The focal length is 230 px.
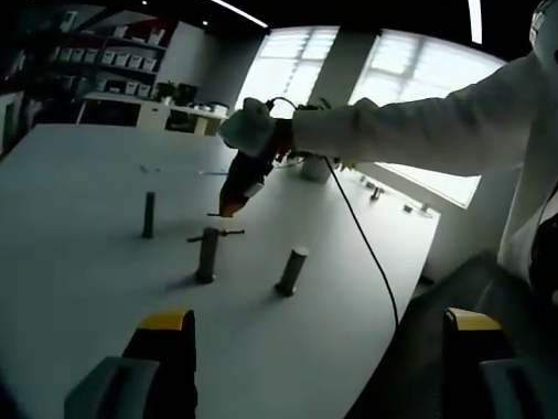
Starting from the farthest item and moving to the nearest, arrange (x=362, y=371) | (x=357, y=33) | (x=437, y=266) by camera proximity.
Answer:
(x=357, y=33), (x=437, y=266), (x=362, y=371)

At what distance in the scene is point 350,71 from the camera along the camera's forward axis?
8.261 ft

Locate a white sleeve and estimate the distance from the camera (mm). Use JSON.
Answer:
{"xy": [421, 125], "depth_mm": 244}

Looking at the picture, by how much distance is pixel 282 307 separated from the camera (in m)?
0.26

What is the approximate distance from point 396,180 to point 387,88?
3.700ft

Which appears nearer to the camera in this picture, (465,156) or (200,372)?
(200,372)

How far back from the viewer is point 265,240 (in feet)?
1.30

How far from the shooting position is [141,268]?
0.24m

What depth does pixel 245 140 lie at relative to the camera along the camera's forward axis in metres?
0.31

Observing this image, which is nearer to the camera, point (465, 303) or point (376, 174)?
point (465, 303)

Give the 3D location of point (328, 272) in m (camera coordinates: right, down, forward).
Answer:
(0.078, 0.103, 0.363)

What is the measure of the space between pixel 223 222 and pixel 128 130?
754 mm

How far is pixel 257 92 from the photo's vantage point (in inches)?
148.13

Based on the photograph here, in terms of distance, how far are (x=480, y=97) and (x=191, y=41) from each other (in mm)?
5758

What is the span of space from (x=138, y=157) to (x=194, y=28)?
5380 millimetres

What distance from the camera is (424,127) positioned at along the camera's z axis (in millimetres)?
243

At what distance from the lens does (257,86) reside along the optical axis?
376.8cm

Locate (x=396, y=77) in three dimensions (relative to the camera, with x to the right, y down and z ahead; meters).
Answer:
(1.325, -1.585, 2.185)
